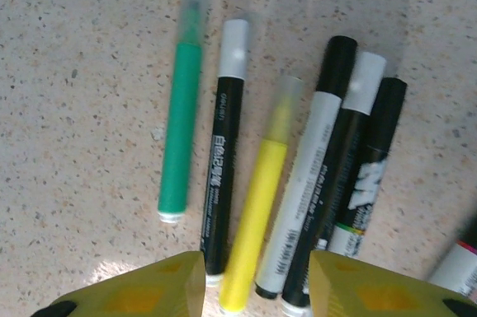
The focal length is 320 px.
[INFO] the yellow pen at 255,210 from gripper fingertips: 0.08 meters
